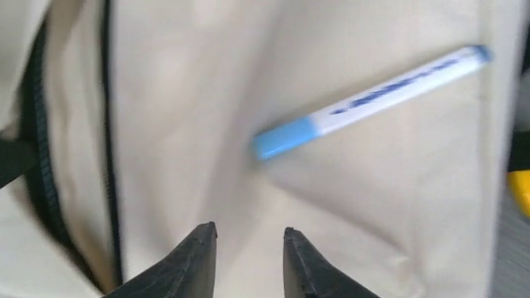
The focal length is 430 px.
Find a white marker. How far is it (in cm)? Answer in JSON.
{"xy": [467, 59], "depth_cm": 21.3}
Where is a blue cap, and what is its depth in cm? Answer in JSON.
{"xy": [292, 134], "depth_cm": 21.1}
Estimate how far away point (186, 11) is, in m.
0.20
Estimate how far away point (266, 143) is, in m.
0.21
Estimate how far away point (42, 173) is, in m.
0.23
